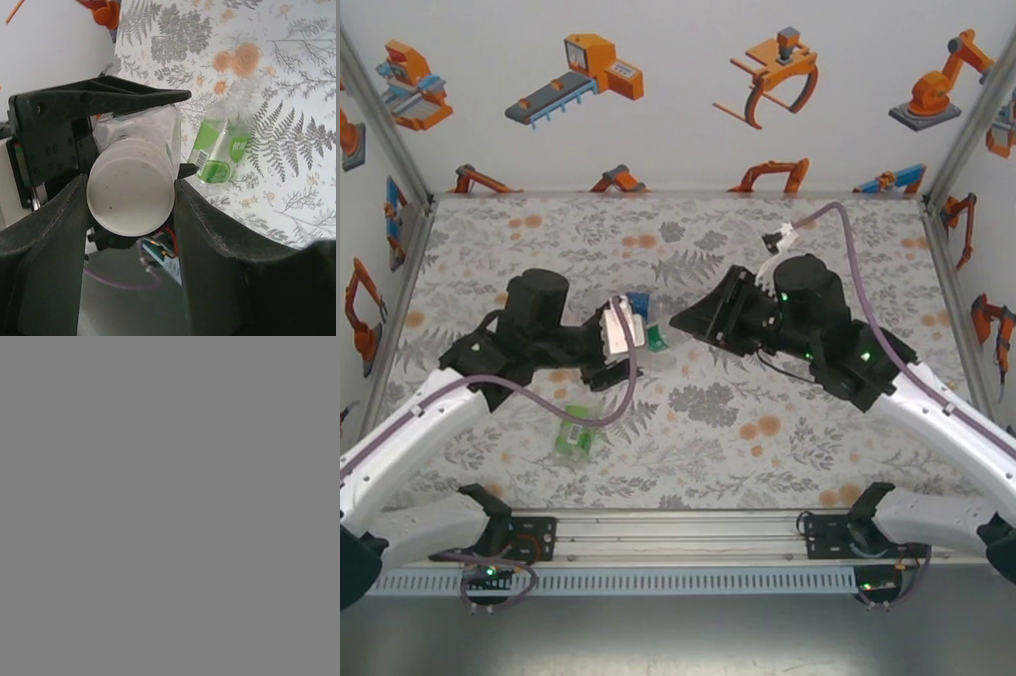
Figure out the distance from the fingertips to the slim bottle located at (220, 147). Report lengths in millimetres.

293 mm

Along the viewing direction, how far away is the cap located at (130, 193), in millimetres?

144 mm

